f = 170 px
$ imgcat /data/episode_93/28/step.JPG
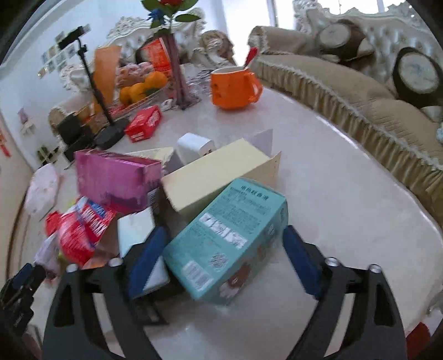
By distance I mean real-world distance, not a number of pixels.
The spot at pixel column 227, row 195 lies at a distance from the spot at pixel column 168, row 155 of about 9.2 centimeters.
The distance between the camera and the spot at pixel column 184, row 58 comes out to 132.3 centimeters.
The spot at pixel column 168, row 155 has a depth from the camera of 18.0 centimeters.
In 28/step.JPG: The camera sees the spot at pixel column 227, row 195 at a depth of 12.7 centimeters.
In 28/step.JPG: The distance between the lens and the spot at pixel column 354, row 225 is 13.4 centimeters.
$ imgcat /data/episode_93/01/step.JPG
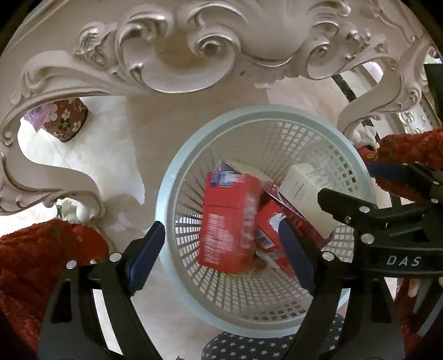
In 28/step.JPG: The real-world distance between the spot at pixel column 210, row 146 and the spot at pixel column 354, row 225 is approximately 19.1 centimeters.
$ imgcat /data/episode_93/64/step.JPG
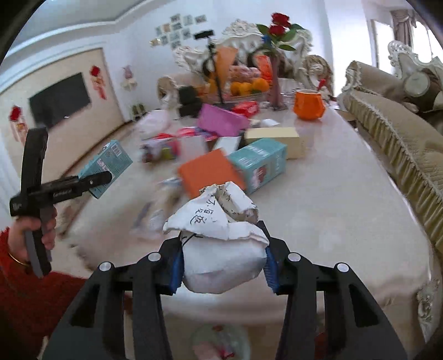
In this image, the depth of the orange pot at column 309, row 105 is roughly 39.8 centimeters.
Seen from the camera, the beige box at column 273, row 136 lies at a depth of 27.3 centimeters.
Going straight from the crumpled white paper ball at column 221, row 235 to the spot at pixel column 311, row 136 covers 36.8 centimeters.
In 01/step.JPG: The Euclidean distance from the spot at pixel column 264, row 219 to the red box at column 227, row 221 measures 6.0 centimeters.
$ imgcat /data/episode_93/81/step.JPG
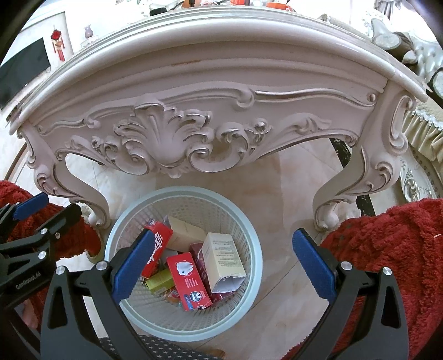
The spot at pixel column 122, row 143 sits 19.3 centimeters from the camera.
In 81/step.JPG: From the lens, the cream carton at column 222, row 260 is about 23.7 centimeters away.
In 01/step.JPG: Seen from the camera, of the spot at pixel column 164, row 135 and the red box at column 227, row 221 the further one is the spot at pixel column 164, row 135.
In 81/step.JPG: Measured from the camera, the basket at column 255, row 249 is 21.6 centimeters away.
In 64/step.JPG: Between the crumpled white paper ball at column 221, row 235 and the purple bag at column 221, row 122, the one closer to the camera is the crumpled white paper ball.
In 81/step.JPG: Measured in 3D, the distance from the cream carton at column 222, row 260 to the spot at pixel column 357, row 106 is 29.3 centimeters.
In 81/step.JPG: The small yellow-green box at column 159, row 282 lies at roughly 25.7 centimeters from the camera.
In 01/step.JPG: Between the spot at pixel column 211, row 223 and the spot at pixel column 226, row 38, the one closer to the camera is the spot at pixel column 226, row 38.
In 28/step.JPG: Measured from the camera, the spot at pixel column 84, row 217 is 15.3 centimeters away.
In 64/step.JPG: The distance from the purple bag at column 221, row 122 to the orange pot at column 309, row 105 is 26.8 centimeters.
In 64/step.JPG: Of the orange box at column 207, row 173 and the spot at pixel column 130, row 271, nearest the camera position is the spot at pixel column 130, row 271.
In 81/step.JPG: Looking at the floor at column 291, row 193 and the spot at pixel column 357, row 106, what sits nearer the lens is the spot at pixel column 357, row 106.
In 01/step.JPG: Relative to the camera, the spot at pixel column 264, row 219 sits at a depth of 19.9 centimeters.
